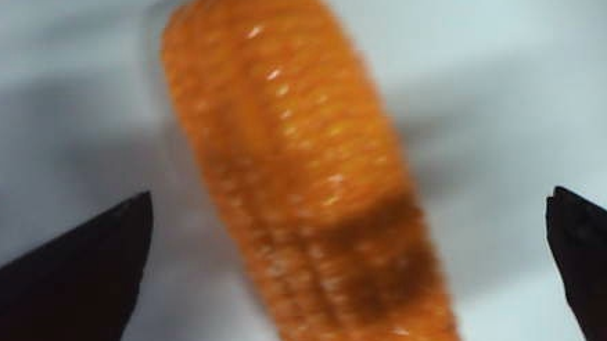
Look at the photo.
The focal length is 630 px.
range to the corn located at <315, 193> from gripper tips (cm): 2.4
